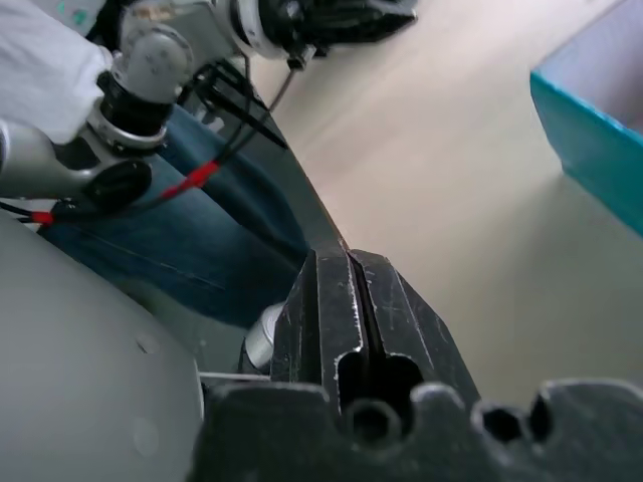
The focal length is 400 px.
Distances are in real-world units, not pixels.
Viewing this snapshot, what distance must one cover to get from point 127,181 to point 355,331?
0.38 meters

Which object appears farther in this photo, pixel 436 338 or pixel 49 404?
pixel 49 404

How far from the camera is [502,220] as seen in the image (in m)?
0.25

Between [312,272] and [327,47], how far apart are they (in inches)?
11.32

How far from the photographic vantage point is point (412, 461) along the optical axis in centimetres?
4.3

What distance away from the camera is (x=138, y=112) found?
34.7 cm

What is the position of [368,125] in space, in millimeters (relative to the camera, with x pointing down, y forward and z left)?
(-110, 376, -49)

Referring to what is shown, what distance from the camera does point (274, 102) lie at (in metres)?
0.49

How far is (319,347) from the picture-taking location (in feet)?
0.20

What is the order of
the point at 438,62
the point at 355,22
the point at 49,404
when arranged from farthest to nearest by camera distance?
1. the point at 438,62
2. the point at 355,22
3. the point at 49,404

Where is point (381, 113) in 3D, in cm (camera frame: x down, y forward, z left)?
(-12.0, 37.3, -6.1)

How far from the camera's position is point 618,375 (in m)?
0.18

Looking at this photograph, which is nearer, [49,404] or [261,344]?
[49,404]

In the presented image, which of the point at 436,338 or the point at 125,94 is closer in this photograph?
the point at 436,338

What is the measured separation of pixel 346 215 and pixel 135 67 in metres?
0.21

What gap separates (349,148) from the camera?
37.6 cm

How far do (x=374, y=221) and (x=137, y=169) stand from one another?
0.772 ft

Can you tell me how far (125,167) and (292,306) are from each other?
361mm

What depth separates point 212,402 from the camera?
0.156ft

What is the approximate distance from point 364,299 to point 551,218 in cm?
20.4

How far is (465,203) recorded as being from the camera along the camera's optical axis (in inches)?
10.58

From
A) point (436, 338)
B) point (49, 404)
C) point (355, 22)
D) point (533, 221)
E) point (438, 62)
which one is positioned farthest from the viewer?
point (438, 62)

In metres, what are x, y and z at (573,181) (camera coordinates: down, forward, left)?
(-0.035, 0.230, -0.149)
